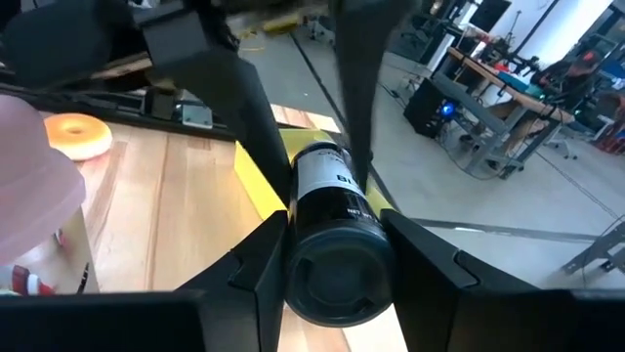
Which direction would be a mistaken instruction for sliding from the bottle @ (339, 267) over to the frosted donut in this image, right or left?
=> right
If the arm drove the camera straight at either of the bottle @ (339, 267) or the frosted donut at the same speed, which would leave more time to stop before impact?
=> the frosted donut
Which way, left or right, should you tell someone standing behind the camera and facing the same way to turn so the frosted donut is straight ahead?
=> left
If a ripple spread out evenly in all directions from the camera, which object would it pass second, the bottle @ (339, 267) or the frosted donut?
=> the frosted donut
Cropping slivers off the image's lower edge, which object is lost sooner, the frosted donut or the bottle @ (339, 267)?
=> the bottle
